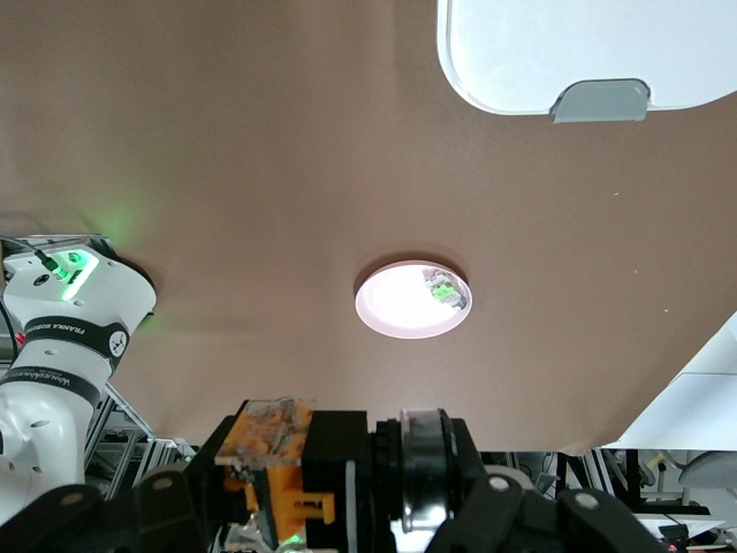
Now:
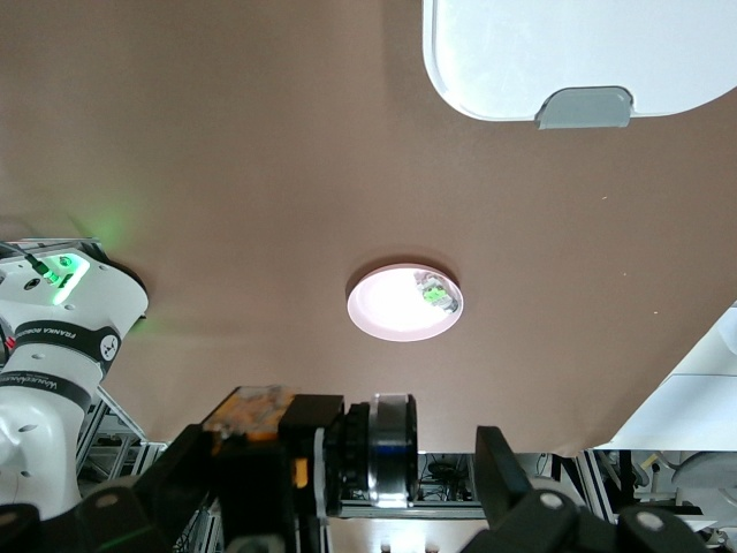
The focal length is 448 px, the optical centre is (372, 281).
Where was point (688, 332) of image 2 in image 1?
[698, 330]
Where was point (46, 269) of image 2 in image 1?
[55, 265]
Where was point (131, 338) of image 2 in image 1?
[140, 334]
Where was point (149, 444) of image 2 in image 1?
[156, 440]
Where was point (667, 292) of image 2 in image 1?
[678, 289]
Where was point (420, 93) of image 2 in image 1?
[431, 88]
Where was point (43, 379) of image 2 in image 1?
[56, 375]
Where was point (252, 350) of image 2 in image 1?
[260, 347]
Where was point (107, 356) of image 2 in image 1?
[116, 352]
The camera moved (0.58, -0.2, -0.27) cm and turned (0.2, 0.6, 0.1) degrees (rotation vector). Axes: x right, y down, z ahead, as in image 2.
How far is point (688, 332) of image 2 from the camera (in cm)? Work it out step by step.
In image 1: (698, 330)
Lens distortion: small
With the camera's turn undone = (698, 330) rotated by (-0.2, -0.6, -0.1) degrees = (691, 331)
Disparity in x = 691 − 688 = 3 px, too small to triangulate
Depth ≈ 78.5 cm
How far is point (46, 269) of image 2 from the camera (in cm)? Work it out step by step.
In image 1: (55, 265)
Lens distortion: small
With the camera's turn undone = (55, 265) rotated by (-0.2, -0.6, -0.1) degrees = (48, 267)
Disparity in x = 48 − 46 = 2 px, too small to triangulate
Depth ≈ 63.1 cm
